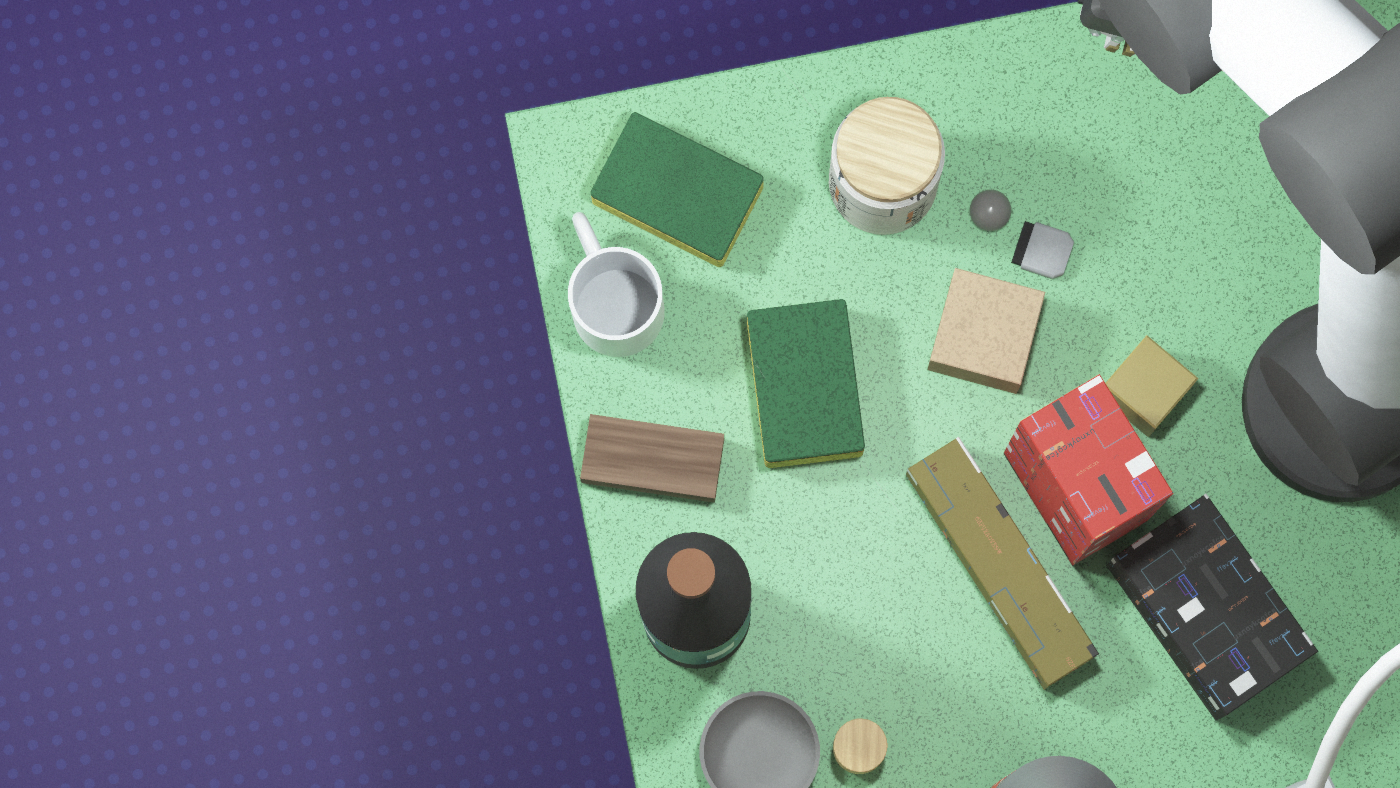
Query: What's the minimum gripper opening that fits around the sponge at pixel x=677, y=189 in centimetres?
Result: 7 centimeters
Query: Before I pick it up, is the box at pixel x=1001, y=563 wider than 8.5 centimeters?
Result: no
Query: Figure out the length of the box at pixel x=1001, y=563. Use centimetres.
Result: 18 centimeters
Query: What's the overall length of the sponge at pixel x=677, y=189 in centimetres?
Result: 11 centimeters
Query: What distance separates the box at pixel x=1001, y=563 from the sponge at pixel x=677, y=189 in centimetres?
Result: 35 centimeters
